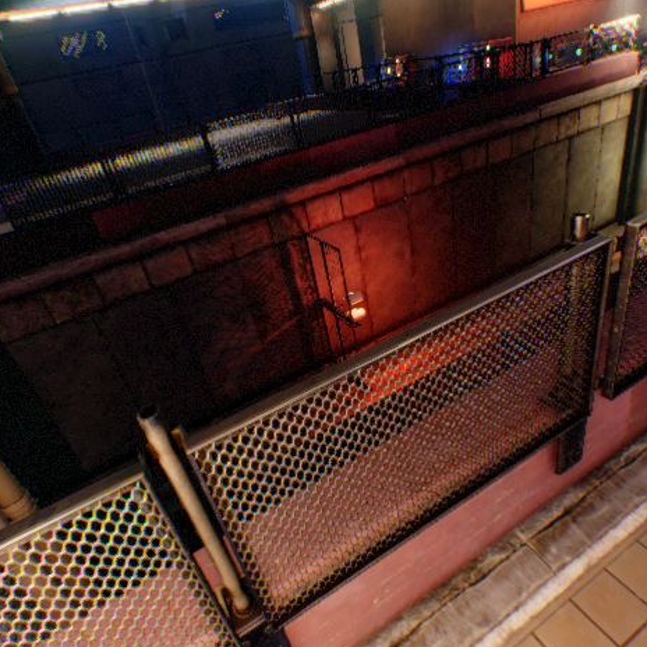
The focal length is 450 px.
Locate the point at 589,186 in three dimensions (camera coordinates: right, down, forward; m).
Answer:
(11.43, -5.94, 18.94)

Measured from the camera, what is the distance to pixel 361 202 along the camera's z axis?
13920mm

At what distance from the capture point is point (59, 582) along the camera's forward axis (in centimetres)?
407

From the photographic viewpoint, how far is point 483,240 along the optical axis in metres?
17.2

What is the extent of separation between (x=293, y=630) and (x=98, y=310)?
10.8m

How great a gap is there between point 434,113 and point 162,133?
22.5m

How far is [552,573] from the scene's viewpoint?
10.1ft

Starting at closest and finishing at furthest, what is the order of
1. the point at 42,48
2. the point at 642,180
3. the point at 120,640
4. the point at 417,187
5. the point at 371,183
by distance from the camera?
the point at 120,640 → the point at 371,183 → the point at 417,187 → the point at 642,180 → the point at 42,48

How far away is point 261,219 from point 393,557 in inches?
433

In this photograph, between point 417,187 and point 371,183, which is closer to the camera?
point 371,183

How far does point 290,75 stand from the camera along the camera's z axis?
43.0 metres

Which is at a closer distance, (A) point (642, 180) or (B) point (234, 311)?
(B) point (234, 311)

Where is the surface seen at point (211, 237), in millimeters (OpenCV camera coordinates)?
(-3058, -2367, 12112)

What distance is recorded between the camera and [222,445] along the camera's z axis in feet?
44.3

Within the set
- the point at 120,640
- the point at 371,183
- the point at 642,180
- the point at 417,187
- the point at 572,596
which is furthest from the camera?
the point at 642,180

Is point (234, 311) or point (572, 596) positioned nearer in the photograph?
point (572, 596)

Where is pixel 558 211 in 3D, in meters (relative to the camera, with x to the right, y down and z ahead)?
(9.91, -4.77, 18.60)

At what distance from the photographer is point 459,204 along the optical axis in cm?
1588

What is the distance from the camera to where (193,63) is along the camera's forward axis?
129ft

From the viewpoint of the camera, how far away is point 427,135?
14342 mm

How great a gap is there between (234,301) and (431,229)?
293 inches

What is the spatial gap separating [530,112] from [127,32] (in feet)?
114

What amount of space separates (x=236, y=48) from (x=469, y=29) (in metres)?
22.6
